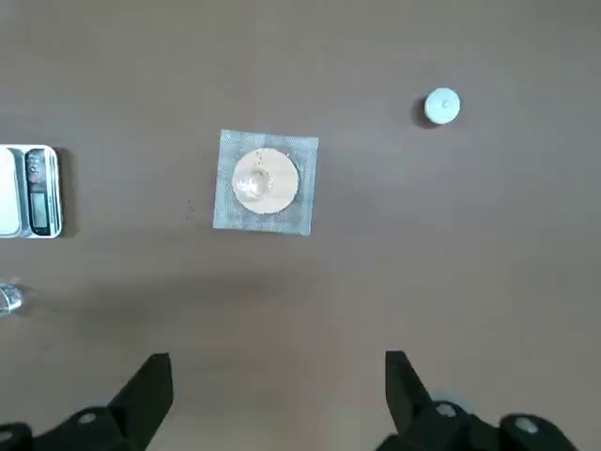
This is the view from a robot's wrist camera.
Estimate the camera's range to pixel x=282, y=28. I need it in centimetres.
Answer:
55.9 cm
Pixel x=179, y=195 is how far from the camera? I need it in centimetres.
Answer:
59.3 cm
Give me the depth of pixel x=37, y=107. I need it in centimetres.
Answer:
58.1 cm
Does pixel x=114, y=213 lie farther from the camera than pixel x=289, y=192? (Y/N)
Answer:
Y
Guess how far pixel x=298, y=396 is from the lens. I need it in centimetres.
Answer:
62.8 cm
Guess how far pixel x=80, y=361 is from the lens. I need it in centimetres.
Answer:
63.1 cm
